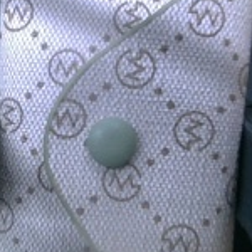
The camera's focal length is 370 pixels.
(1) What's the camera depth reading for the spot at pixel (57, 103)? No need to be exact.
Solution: Estimated at 8 cm.
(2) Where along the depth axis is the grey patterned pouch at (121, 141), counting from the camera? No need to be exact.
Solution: Its depth is about 8 cm.
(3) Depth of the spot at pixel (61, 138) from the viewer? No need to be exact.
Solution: That's 8 cm.
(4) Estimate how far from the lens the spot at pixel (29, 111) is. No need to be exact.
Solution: It's 8 cm away.
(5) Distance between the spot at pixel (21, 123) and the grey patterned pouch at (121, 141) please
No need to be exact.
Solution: I get 2 cm.
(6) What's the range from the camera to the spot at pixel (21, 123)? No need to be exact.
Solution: Depth: 8 cm.
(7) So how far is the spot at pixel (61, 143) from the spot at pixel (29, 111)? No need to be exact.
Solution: About 1 cm apart.
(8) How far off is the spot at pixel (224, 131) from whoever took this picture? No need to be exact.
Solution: Depth: 8 cm.
